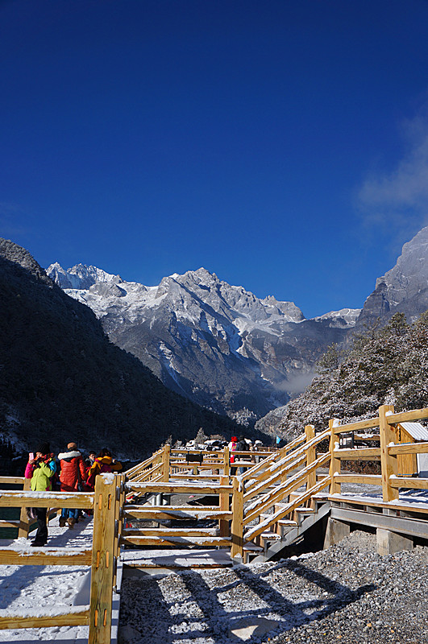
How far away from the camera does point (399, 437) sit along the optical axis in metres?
9.34

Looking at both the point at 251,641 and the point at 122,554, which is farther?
the point at 122,554

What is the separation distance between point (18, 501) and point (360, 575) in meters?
4.68

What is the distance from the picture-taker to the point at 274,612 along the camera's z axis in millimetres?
5676

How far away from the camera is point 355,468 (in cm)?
2420

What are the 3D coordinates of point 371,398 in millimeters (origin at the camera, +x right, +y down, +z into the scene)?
(10511, 5122, 32312)

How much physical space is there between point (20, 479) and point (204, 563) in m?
4.51

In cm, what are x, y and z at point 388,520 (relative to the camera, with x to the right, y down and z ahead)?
(242, 276, 676)

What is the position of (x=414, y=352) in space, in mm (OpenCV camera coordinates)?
(11740, 1815, 28406)

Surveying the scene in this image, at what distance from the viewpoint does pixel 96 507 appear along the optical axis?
11.7 feet

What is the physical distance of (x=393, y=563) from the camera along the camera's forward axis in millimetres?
6227

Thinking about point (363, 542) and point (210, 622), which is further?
point (363, 542)

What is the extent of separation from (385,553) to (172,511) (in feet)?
10.4

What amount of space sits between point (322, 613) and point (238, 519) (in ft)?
7.53

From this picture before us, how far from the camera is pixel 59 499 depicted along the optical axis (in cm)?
362

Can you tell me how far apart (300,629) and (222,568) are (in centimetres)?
267

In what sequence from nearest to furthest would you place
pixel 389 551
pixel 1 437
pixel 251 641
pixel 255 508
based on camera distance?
pixel 251 641, pixel 389 551, pixel 255 508, pixel 1 437

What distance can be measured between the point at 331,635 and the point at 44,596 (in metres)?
3.37

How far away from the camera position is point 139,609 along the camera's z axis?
5.97 metres

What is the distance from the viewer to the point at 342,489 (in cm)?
1432

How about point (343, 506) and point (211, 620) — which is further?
point (343, 506)

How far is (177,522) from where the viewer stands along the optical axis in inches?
667

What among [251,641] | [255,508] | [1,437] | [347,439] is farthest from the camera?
[1,437]
